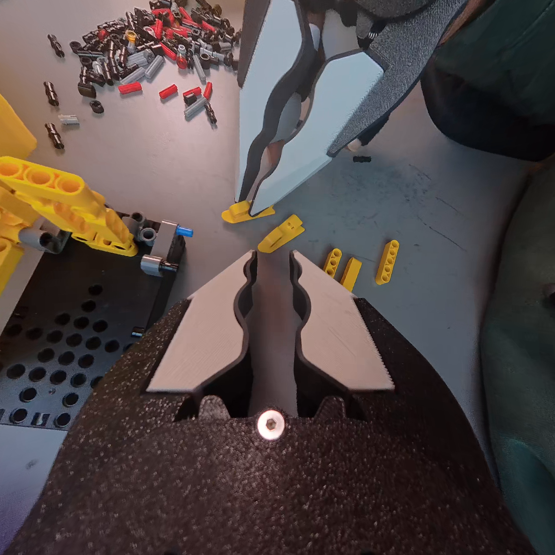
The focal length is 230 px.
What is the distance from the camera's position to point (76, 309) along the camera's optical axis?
0.366ft

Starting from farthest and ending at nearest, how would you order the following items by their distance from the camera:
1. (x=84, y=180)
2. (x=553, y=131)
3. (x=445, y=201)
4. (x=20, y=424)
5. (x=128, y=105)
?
1. (x=553, y=131)
2. (x=445, y=201)
3. (x=128, y=105)
4. (x=84, y=180)
5. (x=20, y=424)

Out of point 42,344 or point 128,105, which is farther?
point 128,105

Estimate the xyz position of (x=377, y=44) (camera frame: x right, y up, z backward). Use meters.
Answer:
(0.044, 0.102, -0.102)

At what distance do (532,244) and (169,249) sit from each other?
0.28 metres

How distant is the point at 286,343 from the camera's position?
0.512ft

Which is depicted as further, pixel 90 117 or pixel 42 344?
pixel 90 117

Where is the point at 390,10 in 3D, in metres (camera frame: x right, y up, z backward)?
(0.046, 0.108, -0.094)

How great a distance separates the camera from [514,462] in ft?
0.48

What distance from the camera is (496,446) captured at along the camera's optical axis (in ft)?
0.52

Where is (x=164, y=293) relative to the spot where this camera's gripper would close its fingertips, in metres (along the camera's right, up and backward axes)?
(-0.065, -0.024, 0.020)

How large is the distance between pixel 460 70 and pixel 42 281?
356mm

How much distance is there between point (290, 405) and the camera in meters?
0.15

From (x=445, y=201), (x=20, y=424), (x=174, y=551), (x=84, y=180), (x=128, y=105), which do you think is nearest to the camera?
(x=174, y=551)

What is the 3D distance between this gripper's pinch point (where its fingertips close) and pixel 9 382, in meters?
0.14

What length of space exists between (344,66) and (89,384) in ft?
0.62

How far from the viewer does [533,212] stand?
0.701ft

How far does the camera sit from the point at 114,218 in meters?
0.09

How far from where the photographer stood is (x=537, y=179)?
24.7 centimetres

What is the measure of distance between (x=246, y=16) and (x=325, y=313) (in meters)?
0.15

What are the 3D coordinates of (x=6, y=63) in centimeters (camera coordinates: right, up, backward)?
(-18.6, 14.7, -16.0)

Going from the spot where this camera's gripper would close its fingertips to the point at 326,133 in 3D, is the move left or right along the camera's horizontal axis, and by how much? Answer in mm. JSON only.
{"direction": "right", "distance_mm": 26}

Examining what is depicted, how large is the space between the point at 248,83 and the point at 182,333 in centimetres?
13.6

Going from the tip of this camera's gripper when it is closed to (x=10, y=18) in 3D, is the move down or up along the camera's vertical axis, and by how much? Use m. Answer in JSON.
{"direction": "up", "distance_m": 0.174}

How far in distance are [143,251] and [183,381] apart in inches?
3.44

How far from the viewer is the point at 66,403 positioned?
0.10 metres

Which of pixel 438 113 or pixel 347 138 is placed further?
pixel 438 113
